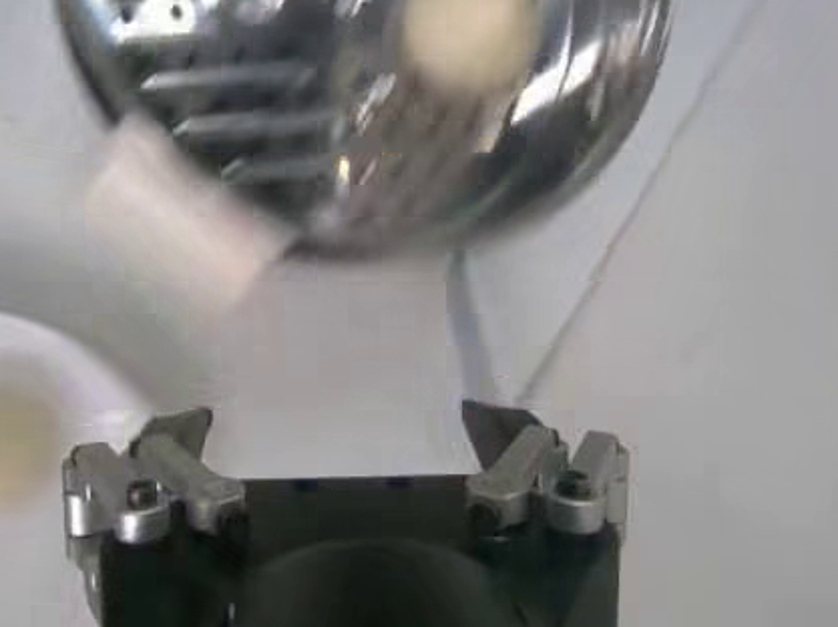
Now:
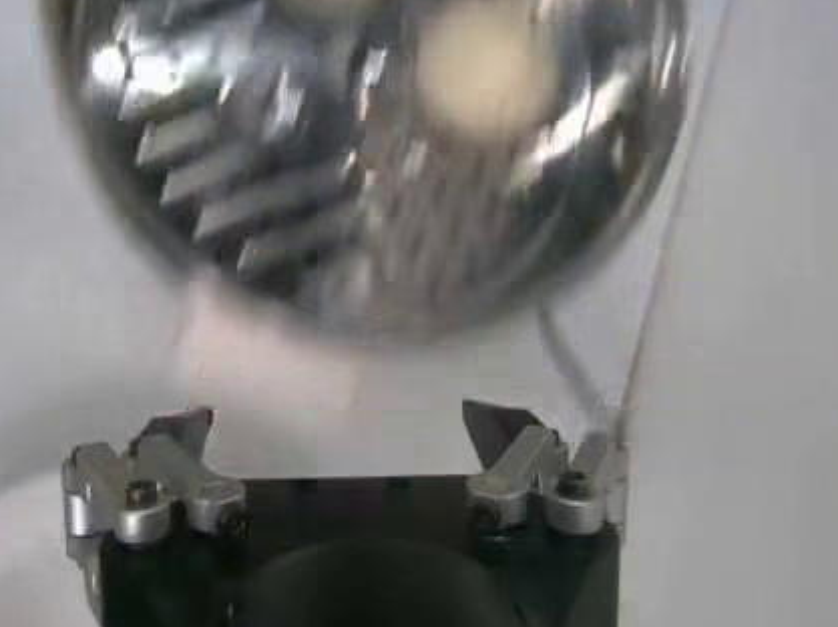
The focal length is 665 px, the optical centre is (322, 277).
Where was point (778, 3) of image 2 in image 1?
[761, 48]
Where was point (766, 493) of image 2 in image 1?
[645, 504]
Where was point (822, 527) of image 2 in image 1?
[688, 547]
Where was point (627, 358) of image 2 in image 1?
[546, 347]
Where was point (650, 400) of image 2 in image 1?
[558, 391]
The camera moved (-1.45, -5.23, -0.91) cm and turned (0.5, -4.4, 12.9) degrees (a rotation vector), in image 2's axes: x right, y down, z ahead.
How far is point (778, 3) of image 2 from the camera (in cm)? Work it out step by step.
Match in image 1: (761, 48)
Lens distortion: small
With the camera's turn undone = (761, 48) rotated by (-0.5, 4.4, -12.9) degrees = (770, -60)
Disparity in y = -60 − 3 = -63 px
Pixels from centre = -60 − 277 = -337 px
Depth = (focal length × move down − pixels from centre × move ahead) ÷ disparity = (665 × (-5.23) − (-337) × (-0.91)) ÷ (-63) = (-3477.95 − 306.67) ÷ (-63) = -3784.62 ÷ (-63) = 60.1 cm
